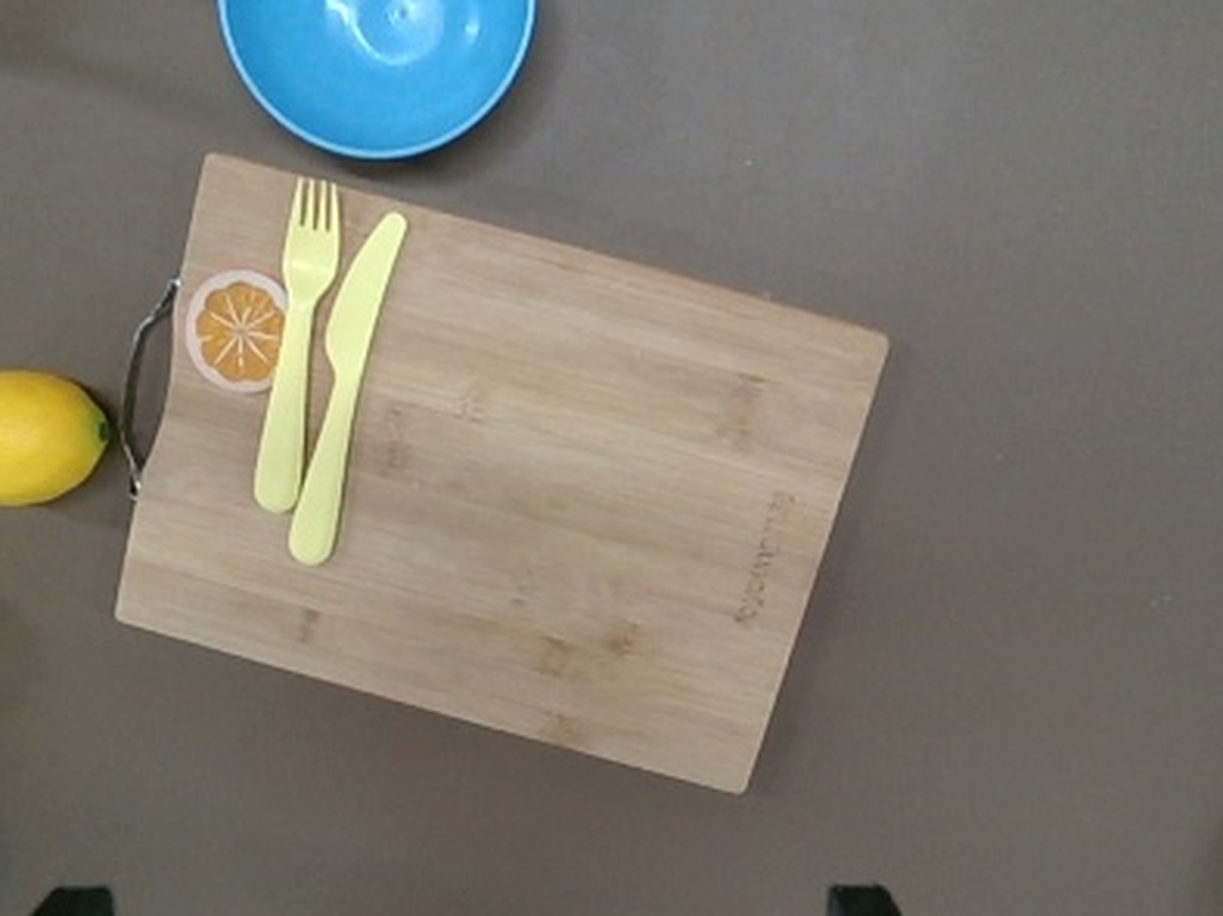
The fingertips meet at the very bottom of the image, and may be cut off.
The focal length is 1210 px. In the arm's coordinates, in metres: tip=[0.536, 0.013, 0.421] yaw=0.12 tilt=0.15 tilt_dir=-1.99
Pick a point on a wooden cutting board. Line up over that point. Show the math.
Wooden cutting board: at (606, 445)
Where the gripper would land: (597, 395)
Error right in the image ≈ 0.004 m
Error up in the image ≈ -0.025 m
Image right, in the arm's axes = (cos(yaw), sin(yaw)) = (cos(0.12), sin(0.12)) = (0.993, 0.120)
Image up, in the arm's axes = (-sin(yaw), cos(yaw)) = (-0.120, 0.993)
Move = error right · image right + error up · image up = 0.004 · (0.993, 0.120) + (-0.025) · (-0.120, 0.993) = (0.007, -0.024) m
New position = tip + move = (0.536, 0.013) + (0.007, -0.024) = (0.543, -0.011) m
Length of the move = √(0.007² + (-0.024)²) = 0.025 m
Already lined up (within 0.02 m)? 0.025 ≥ 0.02, so no
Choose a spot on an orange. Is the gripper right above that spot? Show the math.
Orange: at (234, 327)
Where the gripper would land: (597, 395)
Error right in the image ≈ -0.171 m
Error up in the image ≈ 0.035 m
Image right, in the arm's axes = (cos(yaw), sin(yaw)) = (cos(0.12), sin(0.12)) = (0.993, 0.120)
Image up, in the arm's axes = (-sin(yaw), cos(yaw)) = (-0.120, 0.993)
Move = error right · image right + error up · image up = -0.171 · (0.993, 0.120) + 0.035 · (-0.120, 0.993) = (-0.174, 0.014) m
New position = tip + move = (0.536, 0.013) + (-0.174, 0.014) = (0.362, 0.027) m
Length of the move = √((-0.174)² + 0.014²) = 0.175 m
Lined up (within 0.02 m)? 0.175 ≥ 0.02, so no
